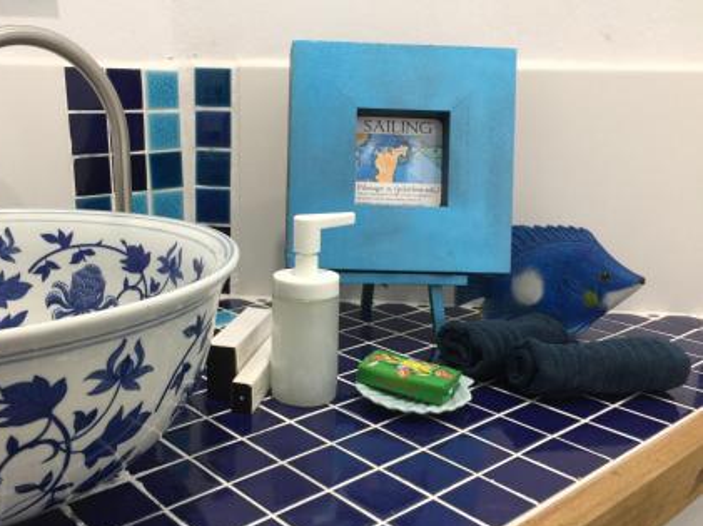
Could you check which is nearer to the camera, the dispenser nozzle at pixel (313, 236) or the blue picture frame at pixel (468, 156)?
The dispenser nozzle.
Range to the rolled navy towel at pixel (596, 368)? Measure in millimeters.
1111 millimeters.
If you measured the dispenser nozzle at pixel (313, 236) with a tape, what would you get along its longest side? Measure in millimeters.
78 millimeters.
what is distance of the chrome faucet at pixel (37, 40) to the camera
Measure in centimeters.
108 centimeters.
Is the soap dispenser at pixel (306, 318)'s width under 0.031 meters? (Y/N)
N.
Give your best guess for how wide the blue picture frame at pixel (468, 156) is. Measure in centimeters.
29 centimeters.
